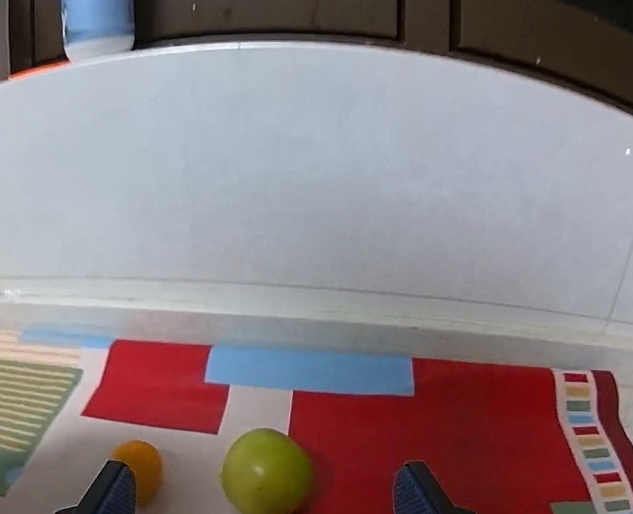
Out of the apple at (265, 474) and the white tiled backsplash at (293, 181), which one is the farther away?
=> The white tiled backsplash is the more distant one.
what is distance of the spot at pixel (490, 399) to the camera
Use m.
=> 0.294 metres.
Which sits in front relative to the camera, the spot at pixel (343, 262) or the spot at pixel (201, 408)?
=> I'd say the spot at pixel (201, 408).
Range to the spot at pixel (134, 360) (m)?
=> I'd say 0.309 metres.
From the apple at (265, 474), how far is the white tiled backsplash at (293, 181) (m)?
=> Straight line: 0.199 metres.
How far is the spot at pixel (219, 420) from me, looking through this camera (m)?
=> Somewhere near 0.271 metres.
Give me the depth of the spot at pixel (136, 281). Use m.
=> Around 0.337 metres.
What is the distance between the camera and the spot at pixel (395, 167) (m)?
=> I'd say 0.302 metres.
